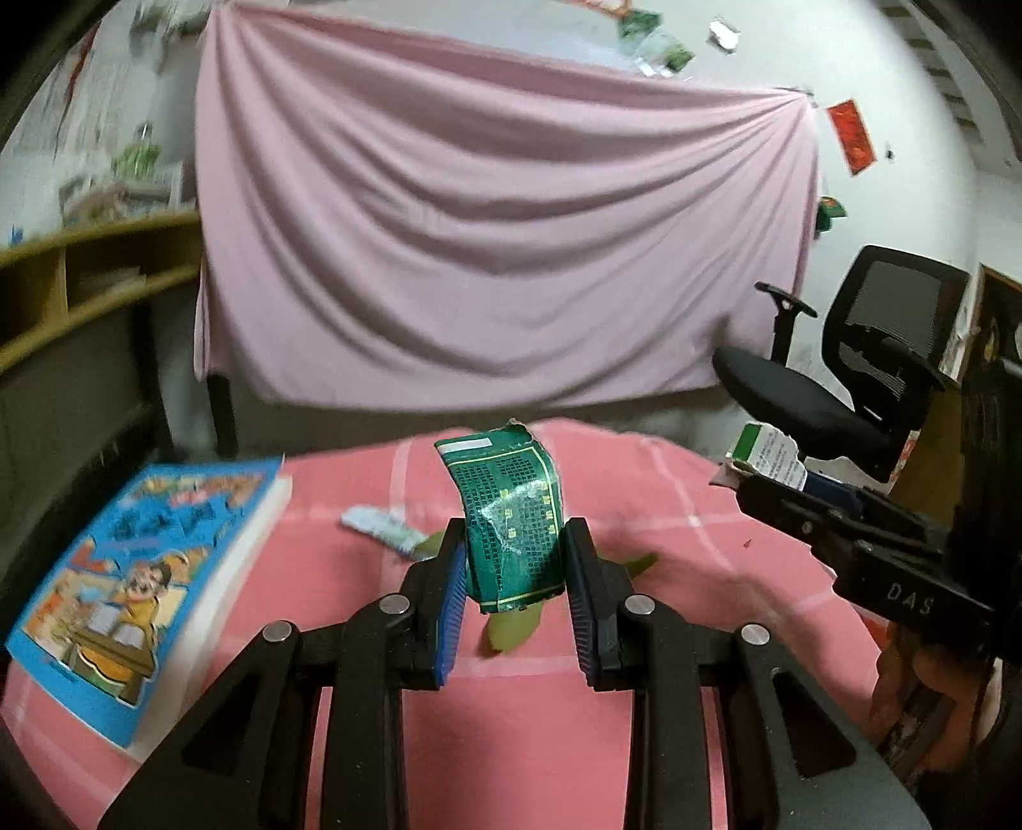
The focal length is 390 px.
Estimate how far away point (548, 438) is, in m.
0.30
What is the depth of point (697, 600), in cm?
19.5
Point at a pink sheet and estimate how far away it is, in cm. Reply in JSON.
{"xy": [431, 223], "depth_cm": 80.3}
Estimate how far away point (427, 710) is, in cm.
12.0
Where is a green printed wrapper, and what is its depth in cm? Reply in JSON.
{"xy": [502, 471], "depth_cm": 11.5}
